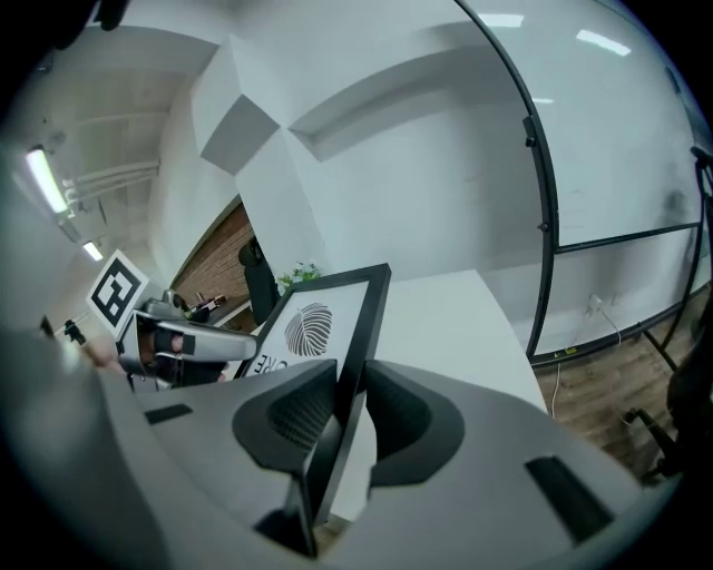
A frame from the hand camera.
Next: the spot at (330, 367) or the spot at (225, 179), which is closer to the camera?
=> The spot at (330, 367)
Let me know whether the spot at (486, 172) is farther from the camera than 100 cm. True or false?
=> False
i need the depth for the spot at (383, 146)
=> 56.1 cm
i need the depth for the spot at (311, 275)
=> 60.7 cm
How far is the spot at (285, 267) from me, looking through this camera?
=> 78.5 cm
